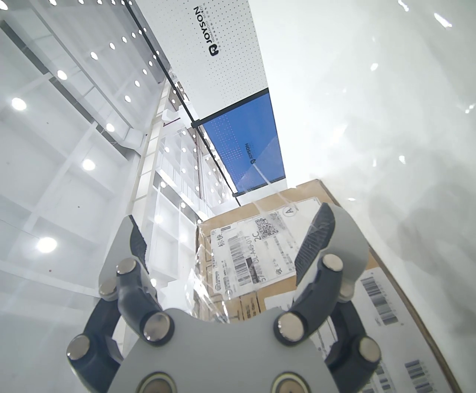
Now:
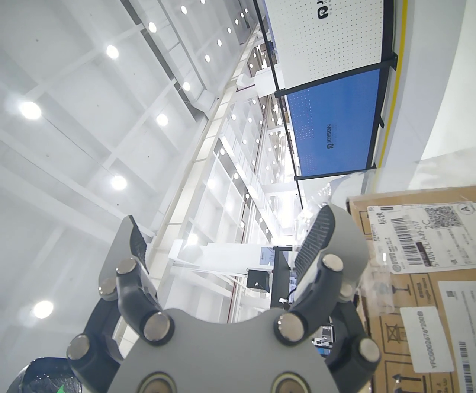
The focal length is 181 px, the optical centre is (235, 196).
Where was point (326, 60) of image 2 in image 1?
[230, 88]
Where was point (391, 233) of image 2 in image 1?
[227, 254]
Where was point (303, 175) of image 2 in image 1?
[239, 191]
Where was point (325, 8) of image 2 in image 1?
[214, 46]
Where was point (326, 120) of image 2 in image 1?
[245, 138]
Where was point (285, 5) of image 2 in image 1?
[180, 44]
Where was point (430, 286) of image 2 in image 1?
[257, 306]
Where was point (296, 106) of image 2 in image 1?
[216, 132]
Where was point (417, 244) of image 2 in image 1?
[247, 260]
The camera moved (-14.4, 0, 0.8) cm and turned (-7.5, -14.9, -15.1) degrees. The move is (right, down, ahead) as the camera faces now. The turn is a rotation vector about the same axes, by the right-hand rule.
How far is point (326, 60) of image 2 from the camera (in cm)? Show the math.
In image 1: (230, 88)
Lens distortion: too large to triangulate
Depth by eye ≈ 174.0 cm
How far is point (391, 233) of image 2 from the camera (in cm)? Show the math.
In image 1: (227, 254)
Lens distortion: too large to triangulate
Depth by eye ≈ 19.5 cm
